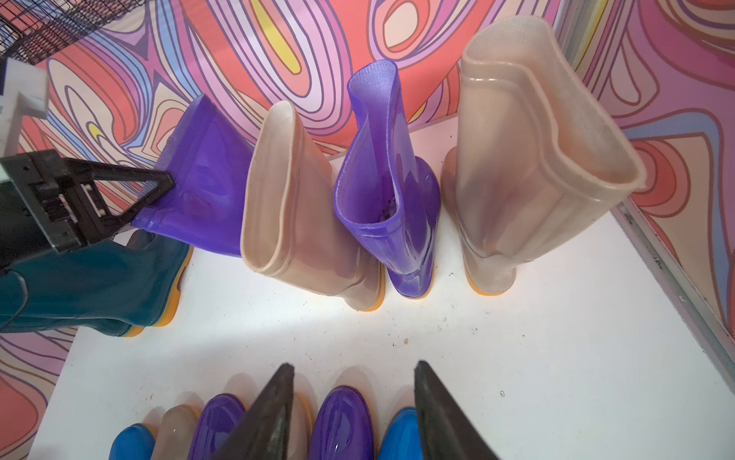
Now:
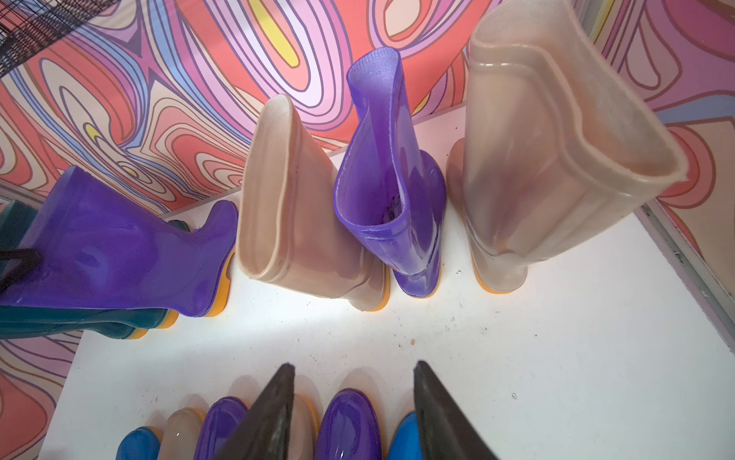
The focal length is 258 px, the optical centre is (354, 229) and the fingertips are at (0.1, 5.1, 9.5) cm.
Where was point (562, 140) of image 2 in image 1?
[541, 150]
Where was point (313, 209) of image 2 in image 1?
[313, 209]
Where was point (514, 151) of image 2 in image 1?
[501, 160]
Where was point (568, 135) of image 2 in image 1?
[546, 145]
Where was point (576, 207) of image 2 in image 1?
[554, 211]
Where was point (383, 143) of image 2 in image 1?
[380, 149]
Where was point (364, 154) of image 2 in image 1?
[362, 159]
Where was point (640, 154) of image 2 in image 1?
[608, 164]
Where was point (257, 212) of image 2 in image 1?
[260, 211]
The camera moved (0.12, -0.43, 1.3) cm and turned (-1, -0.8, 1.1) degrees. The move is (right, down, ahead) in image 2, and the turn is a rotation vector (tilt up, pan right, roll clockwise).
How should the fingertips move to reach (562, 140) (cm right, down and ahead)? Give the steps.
In image 1: (541, 150)
Lens distortion: small
With the camera's turn undone = (541, 150) rotated by (1, 0.8, -1.1) degrees = (546, 141)
Disparity in x = 546 - 562 = -16 px
Pixels from centre = 546 - 354 = 192 px
Depth = (focal length * move right - pixels from centre * move ahead) / disparity = (258 * 0.12 - 192 * 1.3) / (-16) = (30.96 - 249.6) / (-16) = -218.64 / (-16) = 13.7 cm
Right of the camera ≈ 11.1 cm
Down from the camera ≈ -4.5 cm
Offset = (right, down, depth) - fingertips = (11.1, -4.5, 13.7) - (0.1, 5.1, 9.5) = (11.0, -9.6, 4.2) cm
If I closed now, would that point be between the fingertips? no
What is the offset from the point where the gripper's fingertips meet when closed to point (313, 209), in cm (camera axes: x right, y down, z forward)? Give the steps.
In image 1: (313, 209)
Lens distortion: small
With the camera's turn undone = (313, 209) rotated by (1, 0.8, -1.1) degrees = (316, 205)
Disparity in y = 205 - 209 = -4 px, too small to triangulate
Estimated depth ≈ 22.2 cm
Right of the camera = (x - centre x) * depth / focal length = (313 - 354) * 22.2 / 258 = -3.5 cm
Down from the camera = (y - centre y) * depth / focal length = (209 - 229) * 22.2 / 258 = -1.7 cm
Offset = (right, down, depth) - fingertips = (-3.5, -1.7, 22.2) - (0.1, 5.1, 9.5) = (-3.6, -6.8, 12.7) cm
If I closed now, would that point be between the fingertips? no
